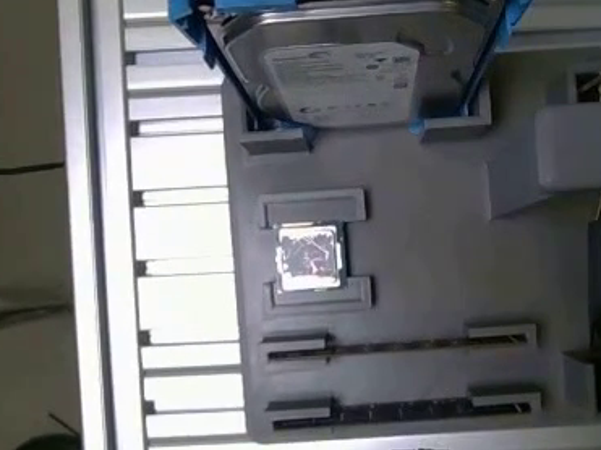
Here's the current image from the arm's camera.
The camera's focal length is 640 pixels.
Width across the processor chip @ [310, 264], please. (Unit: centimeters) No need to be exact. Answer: About 4 centimetres.
